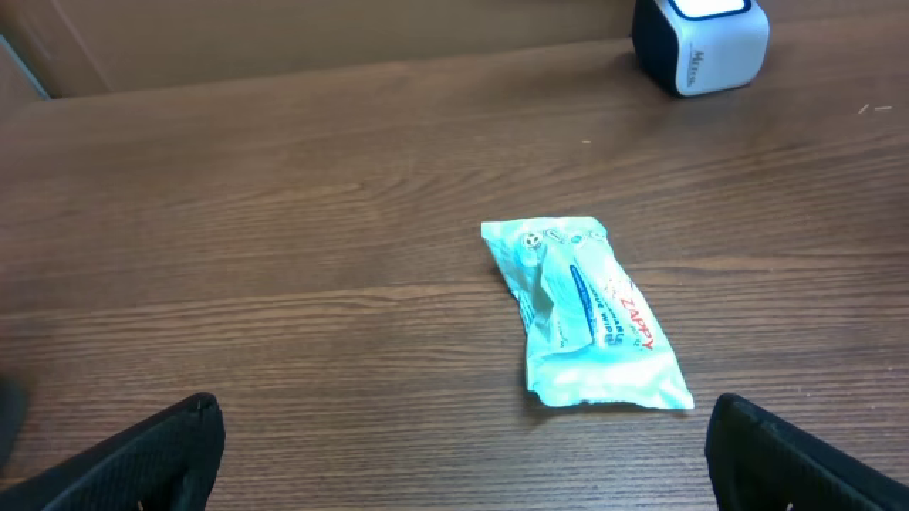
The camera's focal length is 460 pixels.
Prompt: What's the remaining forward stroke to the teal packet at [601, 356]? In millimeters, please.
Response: 118

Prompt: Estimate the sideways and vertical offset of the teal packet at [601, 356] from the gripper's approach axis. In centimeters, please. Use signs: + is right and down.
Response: 7.4, 7.6

